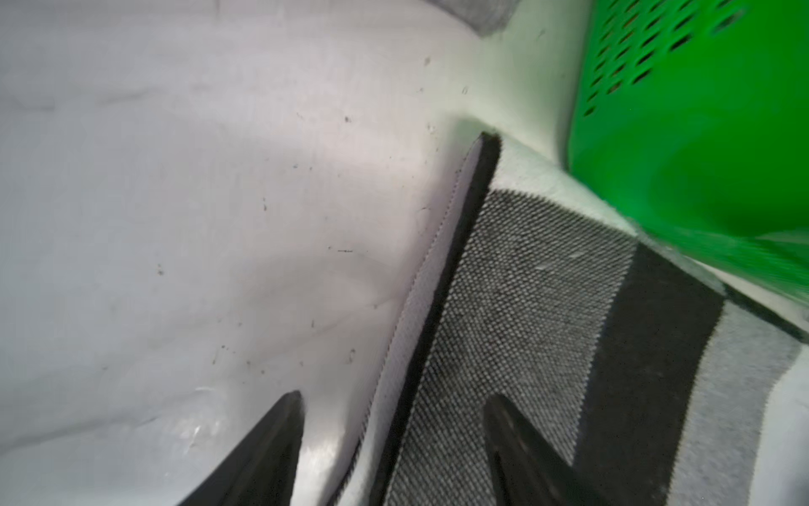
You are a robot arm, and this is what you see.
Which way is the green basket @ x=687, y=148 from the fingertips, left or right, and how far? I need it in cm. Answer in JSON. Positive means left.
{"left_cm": -10.0}
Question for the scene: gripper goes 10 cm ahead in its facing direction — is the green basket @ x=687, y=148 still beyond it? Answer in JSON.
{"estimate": false}
